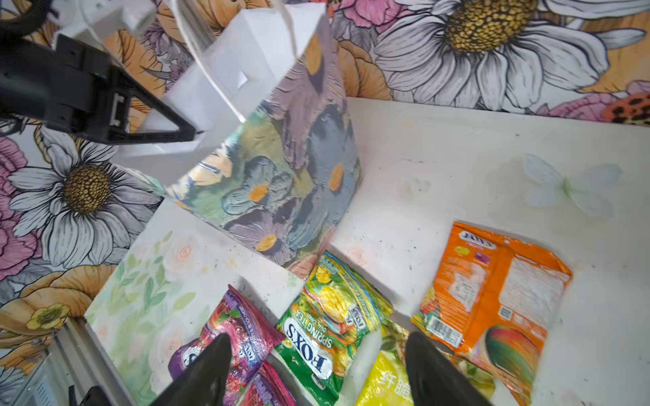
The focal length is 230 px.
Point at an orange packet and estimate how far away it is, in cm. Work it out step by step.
Location: (491, 303)
Opposite edges: (470, 361), (523, 242)
Size in the image = sqrt((523 - 470)^2 + (361 - 242)^2) = 130 px
Real size ≈ 15.8 cm
Distance = focal length * real size / size in the image = 230 * 15.8 / 130 = 28.0 cm
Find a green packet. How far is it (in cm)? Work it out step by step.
Location: (339, 308)
Opposite edges: (290, 305), (357, 350)
Size in the image = sqrt((357 - 290)^2 + (350 - 305)^2) = 81 px
Real size ≈ 11.1 cm
Distance = focal length * real size / size in the image = 230 * 11.1 / 81 = 31.5 cm
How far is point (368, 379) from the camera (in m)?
0.276
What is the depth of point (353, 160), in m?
0.342
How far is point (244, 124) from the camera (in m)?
0.168
